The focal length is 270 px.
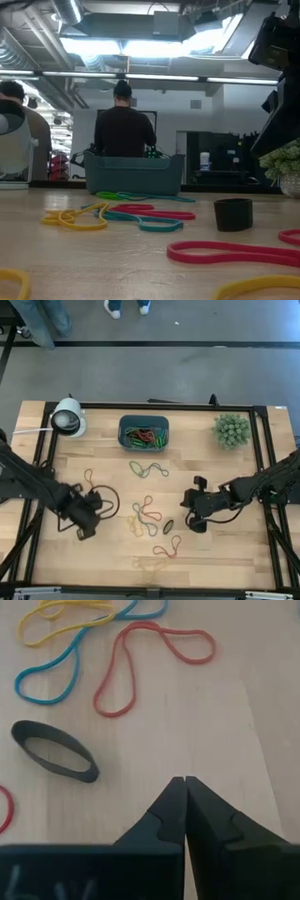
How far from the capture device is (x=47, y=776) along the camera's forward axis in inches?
6.91

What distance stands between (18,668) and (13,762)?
0.076m

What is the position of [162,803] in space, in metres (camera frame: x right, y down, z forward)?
(0.004, 0.016, 0.080)

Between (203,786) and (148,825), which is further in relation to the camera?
(203,786)

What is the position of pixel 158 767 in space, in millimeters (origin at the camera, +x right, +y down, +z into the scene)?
(5, 12, 175)

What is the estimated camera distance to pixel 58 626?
8.68 inches

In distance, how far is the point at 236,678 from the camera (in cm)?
19.7

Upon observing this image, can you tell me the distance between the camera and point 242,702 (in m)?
0.189

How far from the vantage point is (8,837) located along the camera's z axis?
0.163 m

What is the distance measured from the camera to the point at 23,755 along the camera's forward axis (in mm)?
181

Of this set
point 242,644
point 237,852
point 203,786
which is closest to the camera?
point 237,852

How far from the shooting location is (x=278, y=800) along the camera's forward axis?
16.4 cm

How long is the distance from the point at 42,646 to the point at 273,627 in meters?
0.185

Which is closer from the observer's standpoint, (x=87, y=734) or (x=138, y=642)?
(x=87, y=734)

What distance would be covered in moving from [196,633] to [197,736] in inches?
3.50

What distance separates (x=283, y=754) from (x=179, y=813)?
12.9cm

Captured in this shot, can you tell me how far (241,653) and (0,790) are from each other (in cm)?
19.6

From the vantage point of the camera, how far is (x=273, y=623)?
21.5 cm

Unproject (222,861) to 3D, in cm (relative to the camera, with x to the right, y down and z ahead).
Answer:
(1.7, 2.6, 6.2)

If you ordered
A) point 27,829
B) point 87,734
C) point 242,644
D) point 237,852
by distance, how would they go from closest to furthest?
point 237,852
point 27,829
point 87,734
point 242,644

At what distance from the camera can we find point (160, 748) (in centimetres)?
17.9

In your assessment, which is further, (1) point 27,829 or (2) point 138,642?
(2) point 138,642

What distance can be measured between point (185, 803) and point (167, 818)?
12mm
